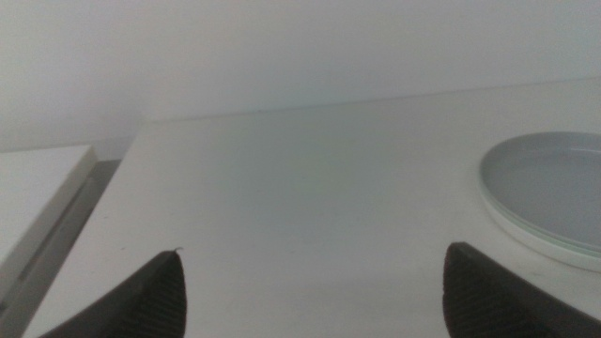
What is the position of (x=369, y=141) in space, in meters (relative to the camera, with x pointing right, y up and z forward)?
(0.086, 0.035, 0.527)

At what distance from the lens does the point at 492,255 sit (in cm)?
34.3

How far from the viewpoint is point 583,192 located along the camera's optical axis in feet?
1.307

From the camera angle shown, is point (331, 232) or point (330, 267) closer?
point (330, 267)

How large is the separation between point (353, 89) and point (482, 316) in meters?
0.546

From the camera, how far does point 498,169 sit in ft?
1.437

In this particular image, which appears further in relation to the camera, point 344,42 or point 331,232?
point 344,42

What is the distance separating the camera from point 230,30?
568 millimetres

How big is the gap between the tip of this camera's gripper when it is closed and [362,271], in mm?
233

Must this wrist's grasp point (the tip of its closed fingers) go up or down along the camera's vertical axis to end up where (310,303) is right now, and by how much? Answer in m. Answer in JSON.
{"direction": "down", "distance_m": 0.070}

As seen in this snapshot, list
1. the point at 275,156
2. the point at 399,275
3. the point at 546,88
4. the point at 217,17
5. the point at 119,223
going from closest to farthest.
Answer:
the point at 399,275
the point at 119,223
the point at 275,156
the point at 217,17
the point at 546,88

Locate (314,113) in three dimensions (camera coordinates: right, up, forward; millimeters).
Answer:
(20, 81, 612)

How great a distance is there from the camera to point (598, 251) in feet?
1.005

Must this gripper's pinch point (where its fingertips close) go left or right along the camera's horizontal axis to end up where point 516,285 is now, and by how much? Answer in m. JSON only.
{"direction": "right", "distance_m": 0.042}

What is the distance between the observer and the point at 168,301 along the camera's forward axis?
0.346ft

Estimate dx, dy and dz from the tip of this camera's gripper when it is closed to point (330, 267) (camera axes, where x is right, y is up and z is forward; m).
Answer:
(0.021, -0.049, 0.229)

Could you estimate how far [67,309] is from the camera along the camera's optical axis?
33.6 centimetres

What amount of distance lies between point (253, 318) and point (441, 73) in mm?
456

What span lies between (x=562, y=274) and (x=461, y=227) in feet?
0.269

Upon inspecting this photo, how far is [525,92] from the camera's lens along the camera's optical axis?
606 mm

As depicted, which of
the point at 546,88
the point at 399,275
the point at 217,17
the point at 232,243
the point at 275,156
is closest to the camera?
the point at 399,275

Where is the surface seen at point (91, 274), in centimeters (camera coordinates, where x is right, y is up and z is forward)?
(-17.9, -9.0, 36.7)

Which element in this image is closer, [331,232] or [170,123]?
[331,232]

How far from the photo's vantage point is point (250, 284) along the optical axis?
34.0cm

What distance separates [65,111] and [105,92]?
0.071 metres

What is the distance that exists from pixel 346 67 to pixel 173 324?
53.4cm

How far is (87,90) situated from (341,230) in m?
0.438
